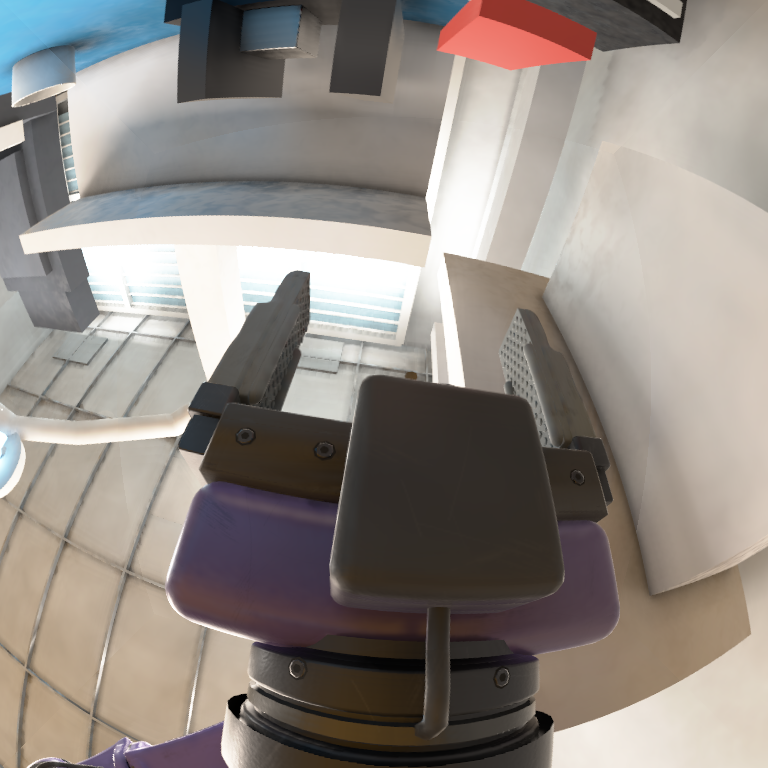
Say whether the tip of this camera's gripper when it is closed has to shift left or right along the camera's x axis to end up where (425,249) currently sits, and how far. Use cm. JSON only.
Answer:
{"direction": "right", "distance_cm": 3.3}

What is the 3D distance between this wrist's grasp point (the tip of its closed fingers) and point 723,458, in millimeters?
274

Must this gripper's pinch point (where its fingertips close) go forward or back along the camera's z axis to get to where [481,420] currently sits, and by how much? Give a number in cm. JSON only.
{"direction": "back", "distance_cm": 10.2}

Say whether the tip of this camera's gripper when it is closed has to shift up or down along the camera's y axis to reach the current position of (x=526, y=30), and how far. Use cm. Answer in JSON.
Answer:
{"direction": "up", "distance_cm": 7.5}

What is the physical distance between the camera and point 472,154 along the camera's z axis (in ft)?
5.82

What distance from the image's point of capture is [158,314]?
2657 millimetres

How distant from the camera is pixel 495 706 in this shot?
0.03 m

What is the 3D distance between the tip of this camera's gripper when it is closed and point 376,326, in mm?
2603

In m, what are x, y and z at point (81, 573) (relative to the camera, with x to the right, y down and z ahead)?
(-1.758, 1.101, 1.192)

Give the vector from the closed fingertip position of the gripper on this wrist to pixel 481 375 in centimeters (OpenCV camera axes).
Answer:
(9.9, 2.3, 22.5)

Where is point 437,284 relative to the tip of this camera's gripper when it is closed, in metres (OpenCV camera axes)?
(0.396, -0.726, 2.347)

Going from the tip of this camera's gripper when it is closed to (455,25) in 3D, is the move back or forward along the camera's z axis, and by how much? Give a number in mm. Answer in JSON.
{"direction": "back", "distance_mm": 76}

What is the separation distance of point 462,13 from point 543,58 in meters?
0.04

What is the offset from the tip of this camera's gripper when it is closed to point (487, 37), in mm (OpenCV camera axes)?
(25, -94, -81)

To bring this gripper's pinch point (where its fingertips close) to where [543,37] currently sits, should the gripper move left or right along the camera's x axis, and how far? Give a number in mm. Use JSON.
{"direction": "right", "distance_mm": 37}

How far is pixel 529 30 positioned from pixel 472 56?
0.07 metres

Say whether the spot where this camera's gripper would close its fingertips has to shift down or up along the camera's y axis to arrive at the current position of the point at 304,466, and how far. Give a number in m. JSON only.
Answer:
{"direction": "down", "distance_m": 0.050}

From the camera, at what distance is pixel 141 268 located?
93.18 inches

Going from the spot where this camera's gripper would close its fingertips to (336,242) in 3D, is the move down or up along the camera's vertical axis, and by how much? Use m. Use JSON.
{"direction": "up", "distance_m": 0.126}
